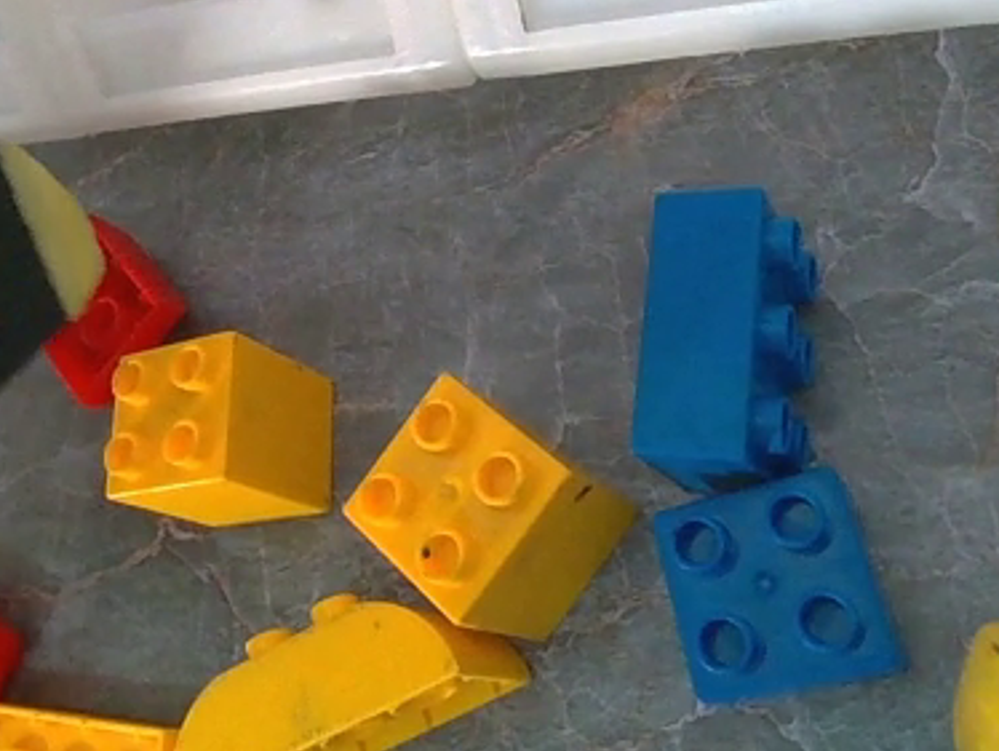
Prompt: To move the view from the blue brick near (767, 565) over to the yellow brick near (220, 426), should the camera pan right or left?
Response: Left.

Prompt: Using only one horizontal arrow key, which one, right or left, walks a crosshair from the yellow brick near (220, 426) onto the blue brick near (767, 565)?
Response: Right.

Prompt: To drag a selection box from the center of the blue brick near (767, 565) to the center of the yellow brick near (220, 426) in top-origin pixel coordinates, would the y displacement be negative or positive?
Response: Negative.

